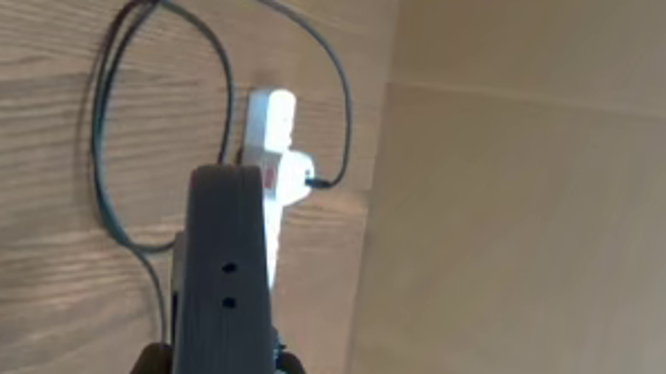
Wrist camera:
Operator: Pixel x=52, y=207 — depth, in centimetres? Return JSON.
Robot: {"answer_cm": 47.4}
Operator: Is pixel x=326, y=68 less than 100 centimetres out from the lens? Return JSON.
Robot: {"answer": true}
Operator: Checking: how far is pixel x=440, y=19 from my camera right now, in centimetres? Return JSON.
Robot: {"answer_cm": 104.3}
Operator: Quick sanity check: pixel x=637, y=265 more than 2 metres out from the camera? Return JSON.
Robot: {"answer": false}
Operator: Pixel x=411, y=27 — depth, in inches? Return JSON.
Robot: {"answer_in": 41.6}
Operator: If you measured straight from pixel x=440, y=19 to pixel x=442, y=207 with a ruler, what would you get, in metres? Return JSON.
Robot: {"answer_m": 0.265}
